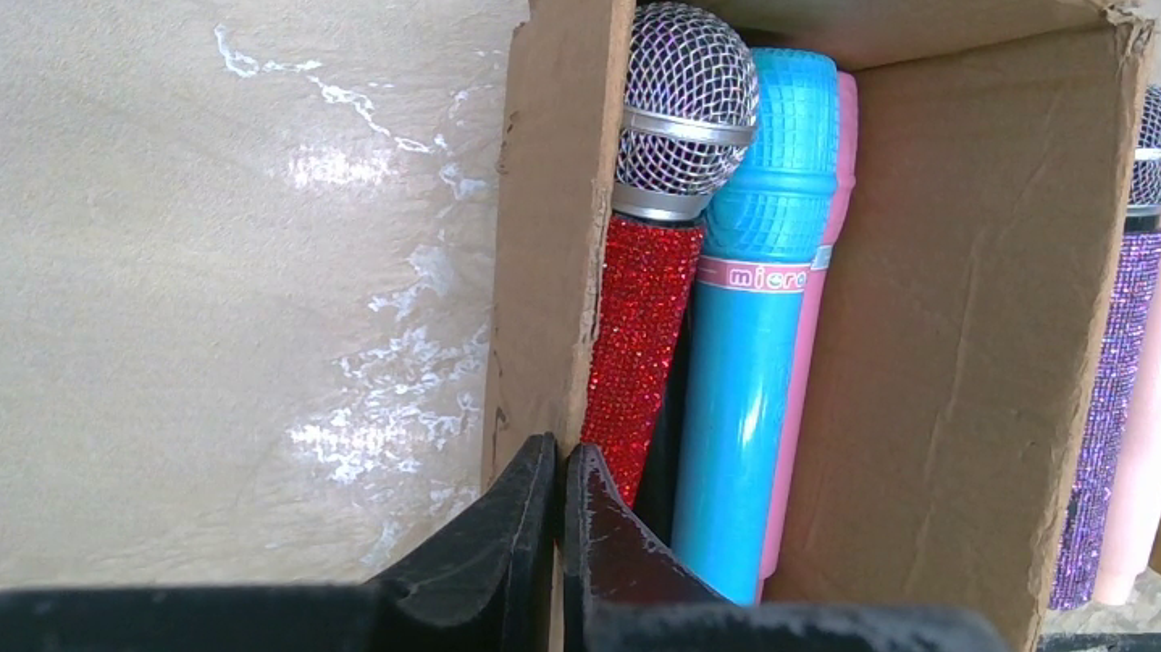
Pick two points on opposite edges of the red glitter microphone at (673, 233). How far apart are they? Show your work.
True span ≈ 13.0 cm
Opposite edges: (645, 462), (702, 10)
Apparent span = √((702 − 645)² + (462 − 10)²) = 456 px
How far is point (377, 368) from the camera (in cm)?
27.5
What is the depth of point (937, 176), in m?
0.221
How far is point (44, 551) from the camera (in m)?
0.264
